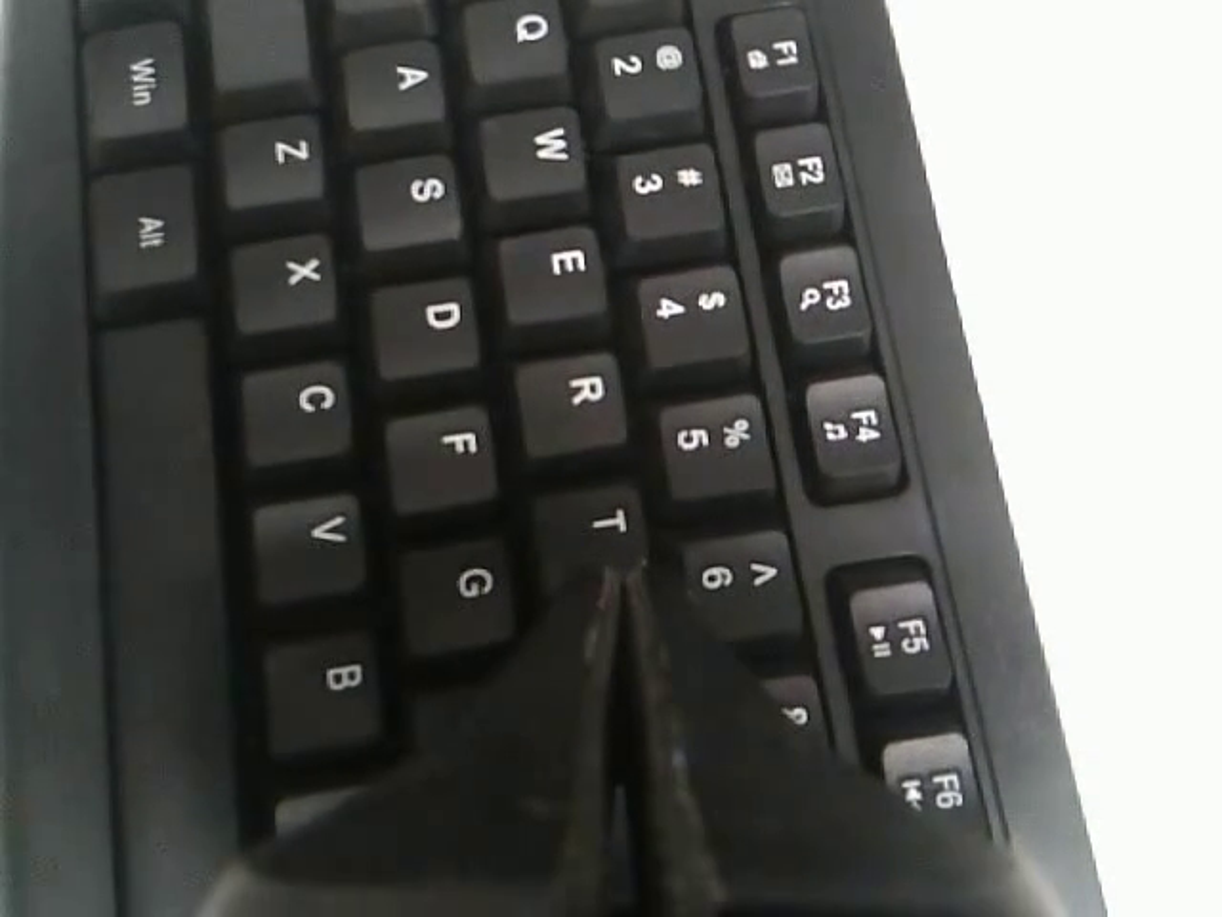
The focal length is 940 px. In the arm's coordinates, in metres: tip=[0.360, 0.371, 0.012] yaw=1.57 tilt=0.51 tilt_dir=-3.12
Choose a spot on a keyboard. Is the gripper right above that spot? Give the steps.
Keyboard: pixel (417, 310)
Going straight down, the gripper lands at: (620, 678)
Error right in the image ~ -0.030 m
Error up in the image ~ 0.051 m
Image right, in the arm's axes = (cos(yaw), sin(yaw)) = (cos(1.57), sin(1.57)) = (0.001, 1.000)
Image up, in the arm's axes = (-sin(yaw), cos(yaw)) = (-1.000, 0.001)
Move = error right * image right + error up * image up = -0.030 * (0.001, 1.000) + 0.051 * (-1.000, 0.001) = (-0.051, -0.030) m
New position = tip + move = (0.360, 0.371) + (-0.051, -0.030) = (0.309, 0.341) m
Distance to move = sqrt((-0.051)**2 + (-0.030)**2) = 0.059 m
Lined up (within 0.02 m)? 0.059 >= 0.02, so no
